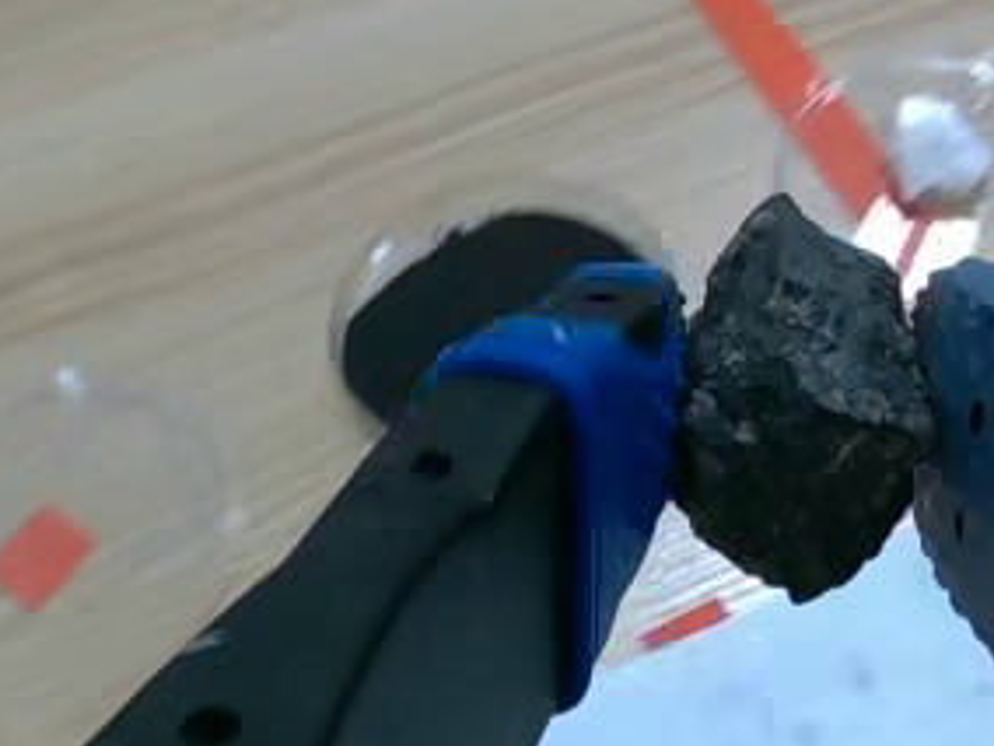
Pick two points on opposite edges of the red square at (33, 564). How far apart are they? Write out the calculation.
True span ≈ 2.1 cm
Endpoints: (5, 593), (74, 524)
Apparent span = √((74 − 5)² + (593 − 524)²) = 98 px
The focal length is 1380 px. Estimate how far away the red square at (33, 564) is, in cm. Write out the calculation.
Distance from the camera = focal length × true span / apparent span = 1380 × 2.1 / 98 = 29.6 cm
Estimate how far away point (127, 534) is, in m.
0.323
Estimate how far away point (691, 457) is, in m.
0.132
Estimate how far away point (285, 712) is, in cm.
7.4
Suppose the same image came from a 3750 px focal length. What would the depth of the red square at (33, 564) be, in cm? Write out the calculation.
Distance from the camera = focal length × true span / apparent span = 3750 × 2.1 / 98 = 80.4 cm
